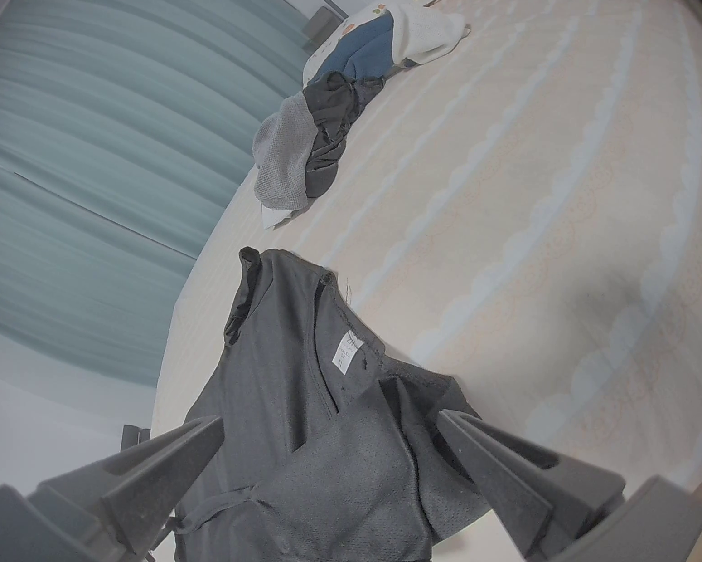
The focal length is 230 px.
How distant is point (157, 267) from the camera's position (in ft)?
4.44

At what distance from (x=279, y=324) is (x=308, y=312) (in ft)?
0.13

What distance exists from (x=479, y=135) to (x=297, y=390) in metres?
0.29

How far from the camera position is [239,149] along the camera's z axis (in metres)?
1.26

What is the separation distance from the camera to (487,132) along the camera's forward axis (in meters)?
0.18

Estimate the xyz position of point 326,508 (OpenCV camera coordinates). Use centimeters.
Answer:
(-1.2, 15.3, 11.6)

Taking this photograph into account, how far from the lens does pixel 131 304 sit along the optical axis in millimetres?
1362

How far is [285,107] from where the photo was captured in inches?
12.47

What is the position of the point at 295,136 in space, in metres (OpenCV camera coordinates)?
(-0.081, -0.224, 0.327)

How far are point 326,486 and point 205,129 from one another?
165.5cm

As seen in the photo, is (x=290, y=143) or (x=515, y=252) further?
(x=290, y=143)

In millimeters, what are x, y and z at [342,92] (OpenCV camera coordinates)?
(-6, -334, 358)

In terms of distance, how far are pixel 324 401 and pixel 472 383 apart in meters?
0.12

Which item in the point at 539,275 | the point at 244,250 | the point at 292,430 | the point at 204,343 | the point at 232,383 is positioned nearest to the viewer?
the point at 539,275

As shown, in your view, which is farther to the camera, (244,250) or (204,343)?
(204,343)

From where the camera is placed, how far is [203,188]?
1.27 m

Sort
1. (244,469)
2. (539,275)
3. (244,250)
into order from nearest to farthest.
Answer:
1. (539,275)
2. (244,469)
3. (244,250)

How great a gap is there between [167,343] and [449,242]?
137.7 cm

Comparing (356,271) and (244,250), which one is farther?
(244,250)

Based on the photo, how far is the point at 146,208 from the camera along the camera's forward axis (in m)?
1.14

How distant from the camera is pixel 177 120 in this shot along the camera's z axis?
991mm

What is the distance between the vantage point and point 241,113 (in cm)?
115.6
